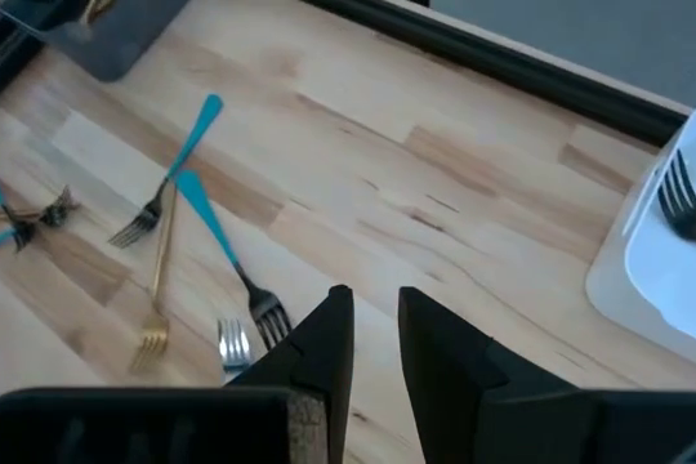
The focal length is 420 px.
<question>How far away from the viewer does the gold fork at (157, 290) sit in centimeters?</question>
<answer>36.3 cm, roughly.</answer>
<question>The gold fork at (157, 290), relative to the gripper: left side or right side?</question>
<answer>Hmm, left.</answer>
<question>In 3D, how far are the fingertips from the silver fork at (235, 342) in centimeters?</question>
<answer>I'd put it at 25.5 cm.</answer>
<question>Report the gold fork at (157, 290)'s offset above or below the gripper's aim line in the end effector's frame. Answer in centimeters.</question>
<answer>The gripper should go 11.8 cm down.</answer>
